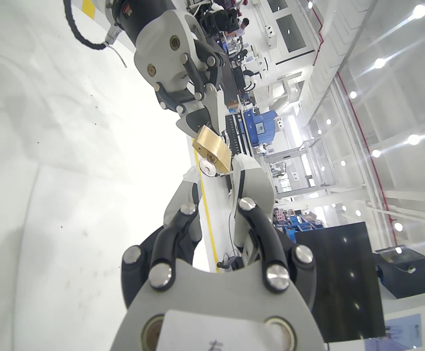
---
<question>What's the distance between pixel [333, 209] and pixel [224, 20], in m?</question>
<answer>6.51 meters</answer>
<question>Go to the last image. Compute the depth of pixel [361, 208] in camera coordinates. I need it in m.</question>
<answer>4.43 meters</answer>
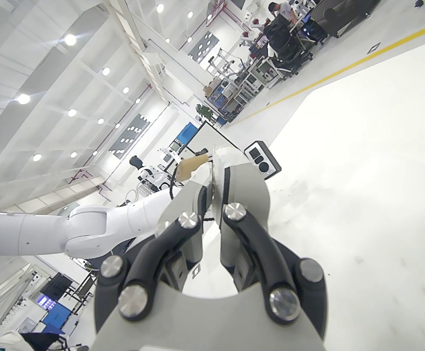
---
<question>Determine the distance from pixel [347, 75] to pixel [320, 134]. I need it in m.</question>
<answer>2.39 meters</answer>
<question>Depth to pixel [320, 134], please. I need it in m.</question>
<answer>0.47 meters</answer>
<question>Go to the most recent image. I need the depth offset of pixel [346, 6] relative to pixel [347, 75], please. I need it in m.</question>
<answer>0.68 meters</answer>
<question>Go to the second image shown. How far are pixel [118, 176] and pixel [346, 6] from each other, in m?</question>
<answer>6.46 meters</answer>
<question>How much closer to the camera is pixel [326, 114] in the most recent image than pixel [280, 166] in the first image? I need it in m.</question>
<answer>2.49 meters</answer>
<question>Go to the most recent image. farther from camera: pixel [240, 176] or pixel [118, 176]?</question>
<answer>Pixel [118, 176]</answer>
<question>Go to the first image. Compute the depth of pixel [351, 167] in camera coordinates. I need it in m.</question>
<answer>4.66 meters</answer>
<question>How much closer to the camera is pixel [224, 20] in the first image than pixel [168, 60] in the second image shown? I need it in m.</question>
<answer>1.32 meters</answer>
